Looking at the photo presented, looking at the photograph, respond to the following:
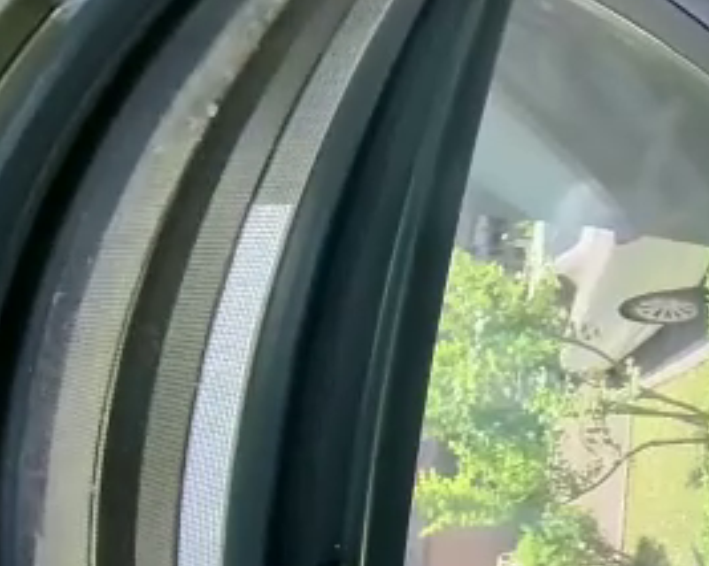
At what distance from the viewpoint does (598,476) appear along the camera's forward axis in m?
0.218

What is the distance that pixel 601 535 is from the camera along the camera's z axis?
0.666ft

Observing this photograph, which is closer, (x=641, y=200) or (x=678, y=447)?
(x=678, y=447)

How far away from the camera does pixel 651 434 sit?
0.229m

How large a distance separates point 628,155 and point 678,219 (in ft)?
0.252

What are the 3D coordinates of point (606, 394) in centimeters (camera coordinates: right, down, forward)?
(17.3, 7.7, 23.7)

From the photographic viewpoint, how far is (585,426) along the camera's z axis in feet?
0.752

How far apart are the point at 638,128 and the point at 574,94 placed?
0.239 ft

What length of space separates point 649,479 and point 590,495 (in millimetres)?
59

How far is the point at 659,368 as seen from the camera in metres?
0.245

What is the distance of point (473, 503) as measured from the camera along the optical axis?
0.691 ft

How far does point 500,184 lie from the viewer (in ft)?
0.882

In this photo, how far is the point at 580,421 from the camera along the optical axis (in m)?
0.230

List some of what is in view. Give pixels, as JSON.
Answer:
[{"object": "bar", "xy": [415, 306]}]

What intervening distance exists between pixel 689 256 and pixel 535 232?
0.167 m

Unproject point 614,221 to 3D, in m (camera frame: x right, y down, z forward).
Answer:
(0.195, -0.057, 0.273)

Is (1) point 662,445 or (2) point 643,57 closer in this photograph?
(1) point 662,445

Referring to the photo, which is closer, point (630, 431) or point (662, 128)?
point (630, 431)
